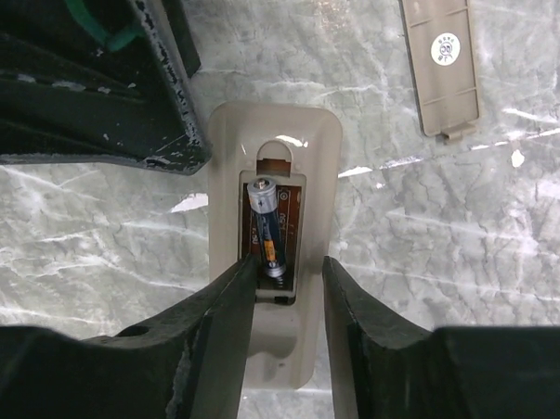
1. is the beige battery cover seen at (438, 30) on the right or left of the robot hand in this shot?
right
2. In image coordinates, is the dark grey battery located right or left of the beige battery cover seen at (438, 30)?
left
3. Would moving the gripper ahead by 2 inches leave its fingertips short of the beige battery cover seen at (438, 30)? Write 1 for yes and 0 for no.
1
